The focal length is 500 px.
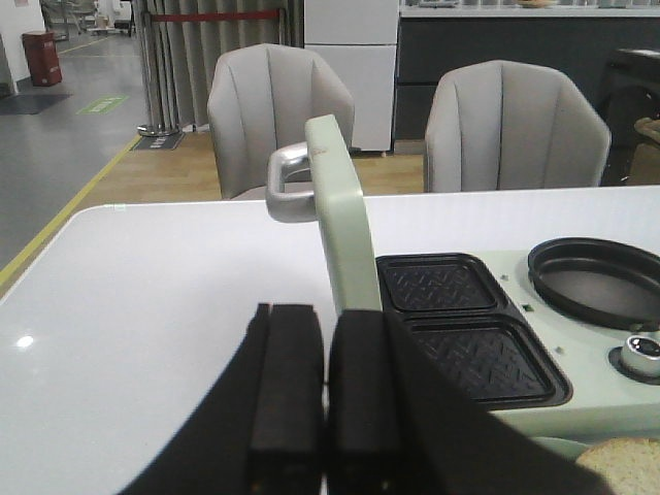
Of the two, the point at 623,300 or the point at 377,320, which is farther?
the point at 623,300

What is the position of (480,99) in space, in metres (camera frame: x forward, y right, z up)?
(1.366, 0.401, 0.336)

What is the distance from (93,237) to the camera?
789 mm

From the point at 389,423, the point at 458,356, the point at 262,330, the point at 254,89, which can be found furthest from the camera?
the point at 254,89

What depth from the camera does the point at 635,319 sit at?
1.566 feet

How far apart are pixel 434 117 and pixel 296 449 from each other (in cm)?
131.5

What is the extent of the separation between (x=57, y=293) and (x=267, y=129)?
1134mm

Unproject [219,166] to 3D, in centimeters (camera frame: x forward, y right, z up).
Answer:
(161.7, -35.7, 18.5)

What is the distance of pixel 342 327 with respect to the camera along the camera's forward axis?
10.6 cm

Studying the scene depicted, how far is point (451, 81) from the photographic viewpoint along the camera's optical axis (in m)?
1.355

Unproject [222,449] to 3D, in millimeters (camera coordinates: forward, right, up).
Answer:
(68, -14, -30)

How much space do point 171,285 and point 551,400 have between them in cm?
47.2

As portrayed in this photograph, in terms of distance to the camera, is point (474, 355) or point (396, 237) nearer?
point (474, 355)

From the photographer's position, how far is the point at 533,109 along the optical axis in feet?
4.470

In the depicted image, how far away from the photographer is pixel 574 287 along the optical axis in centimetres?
55.8

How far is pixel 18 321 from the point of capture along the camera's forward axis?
60.3cm

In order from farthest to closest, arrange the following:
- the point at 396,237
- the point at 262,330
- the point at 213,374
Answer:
1. the point at 396,237
2. the point at 213,374
3. the point at 262,330

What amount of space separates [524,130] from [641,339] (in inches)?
40.49

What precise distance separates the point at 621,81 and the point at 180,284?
2106 millimetres

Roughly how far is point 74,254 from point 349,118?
3.563 ft

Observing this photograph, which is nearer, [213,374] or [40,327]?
[213,374]

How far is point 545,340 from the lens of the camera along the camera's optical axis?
0.471m

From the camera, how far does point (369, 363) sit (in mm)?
95
